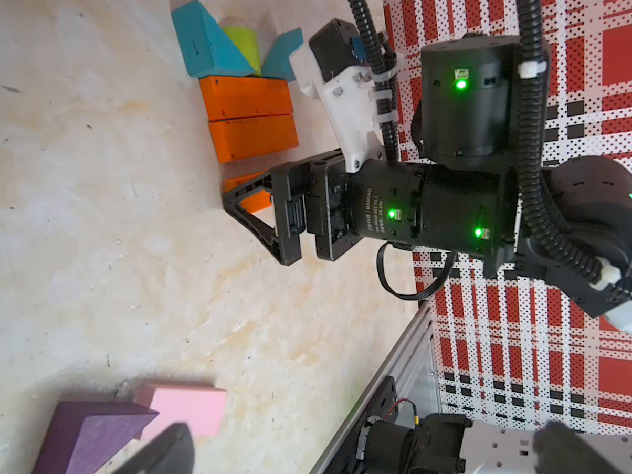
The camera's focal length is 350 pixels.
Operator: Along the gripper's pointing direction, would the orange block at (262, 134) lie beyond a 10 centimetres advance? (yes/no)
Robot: yes
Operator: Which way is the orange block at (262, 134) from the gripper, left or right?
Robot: For the orange block at (262, 134), it's left.
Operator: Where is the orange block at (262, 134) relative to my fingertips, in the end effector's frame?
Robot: Shift 8.6 centimetres left, 2.8 centimetres up and 24.4 centimetres forward.
